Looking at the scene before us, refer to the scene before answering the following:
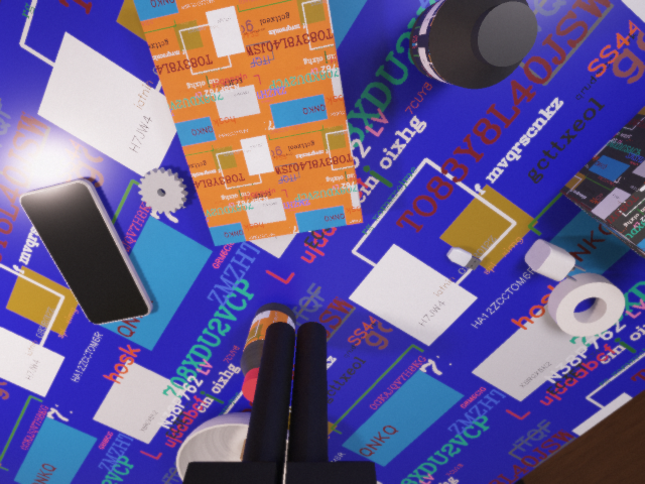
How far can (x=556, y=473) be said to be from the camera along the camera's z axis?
1.512m

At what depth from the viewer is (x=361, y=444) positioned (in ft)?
1.747

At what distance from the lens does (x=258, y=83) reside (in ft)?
1.058

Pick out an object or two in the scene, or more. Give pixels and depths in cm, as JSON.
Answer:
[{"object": "plug", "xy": [463, 258], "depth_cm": 40.3}, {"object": "book", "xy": [257, 112], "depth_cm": 33.2}, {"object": "bottle", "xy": [473, 40], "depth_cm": 21.8}, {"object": "phone", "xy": [87, 250], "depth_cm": 41.4}, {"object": "gear", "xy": [155, 194], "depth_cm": 38.5}]

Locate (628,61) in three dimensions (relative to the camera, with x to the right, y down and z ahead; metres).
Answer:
(0.249, -0.147, 0.331)

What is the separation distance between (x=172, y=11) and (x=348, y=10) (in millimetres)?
134

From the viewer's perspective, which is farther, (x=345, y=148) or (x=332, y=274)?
(x=332, y=274)

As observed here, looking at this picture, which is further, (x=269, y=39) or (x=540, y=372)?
(x=540, y=372)

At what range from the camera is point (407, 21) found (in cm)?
32.4

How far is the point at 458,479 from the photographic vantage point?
0.555 m

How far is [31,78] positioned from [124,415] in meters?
0.406

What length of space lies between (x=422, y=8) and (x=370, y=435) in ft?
1.574

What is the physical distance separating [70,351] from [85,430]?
0.438ft

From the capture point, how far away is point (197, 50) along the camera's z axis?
0.314 meters

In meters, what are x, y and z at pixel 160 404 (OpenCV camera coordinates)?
(-0.205, 0.207, 0.515)

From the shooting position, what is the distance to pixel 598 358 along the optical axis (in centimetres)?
45.9

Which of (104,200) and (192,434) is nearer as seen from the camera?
(104,200)

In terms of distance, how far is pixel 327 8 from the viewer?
0.299 metres
